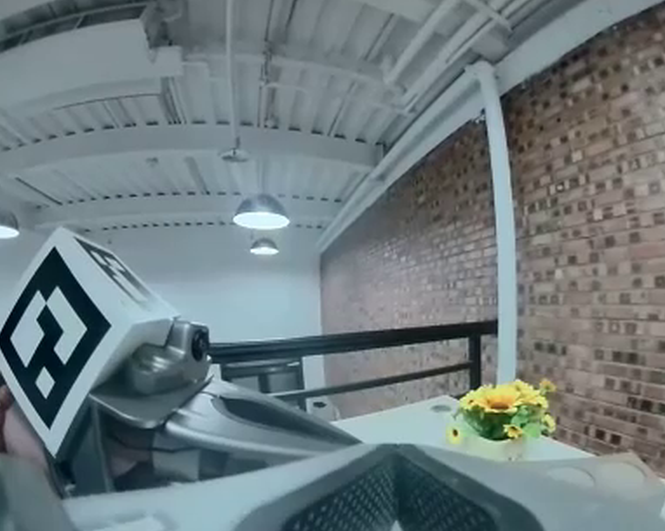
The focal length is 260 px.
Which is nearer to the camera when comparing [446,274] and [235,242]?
[446,274]

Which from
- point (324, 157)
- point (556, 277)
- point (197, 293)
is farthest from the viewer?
point (197, 293)

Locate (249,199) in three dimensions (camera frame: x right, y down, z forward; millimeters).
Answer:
(-725, -580, 2367)

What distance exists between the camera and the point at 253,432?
103mm

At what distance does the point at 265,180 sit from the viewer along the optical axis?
13.263 ft

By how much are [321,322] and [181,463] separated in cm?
586.3

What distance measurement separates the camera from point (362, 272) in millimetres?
3554

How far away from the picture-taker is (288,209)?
4698 millimetres

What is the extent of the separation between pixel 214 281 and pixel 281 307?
143.2cm

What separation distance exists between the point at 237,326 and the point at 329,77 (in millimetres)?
4655

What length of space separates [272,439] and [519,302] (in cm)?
145.8

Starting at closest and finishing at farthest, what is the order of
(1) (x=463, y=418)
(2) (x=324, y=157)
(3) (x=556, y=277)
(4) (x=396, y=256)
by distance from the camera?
1. (1) (x=463, y=418)
2. (3) (x=556, y=277)
3. (4) (x=396, y=256)
4. (2) (x=324, y=157)

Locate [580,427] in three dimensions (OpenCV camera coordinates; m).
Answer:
(1.074, 0.694, 0.689)

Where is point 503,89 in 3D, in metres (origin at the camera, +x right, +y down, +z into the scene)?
(0.968, -1.146, 1.301)

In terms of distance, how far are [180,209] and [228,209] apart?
2.565 feet

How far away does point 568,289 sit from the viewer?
2.901 ft

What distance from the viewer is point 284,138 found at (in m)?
2.794

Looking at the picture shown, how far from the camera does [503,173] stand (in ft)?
3.764

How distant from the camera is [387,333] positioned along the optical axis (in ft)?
3.638

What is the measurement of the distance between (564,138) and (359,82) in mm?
1743

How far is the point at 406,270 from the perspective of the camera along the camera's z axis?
241.0 cm

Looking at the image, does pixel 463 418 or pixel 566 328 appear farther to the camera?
pixel 566 328
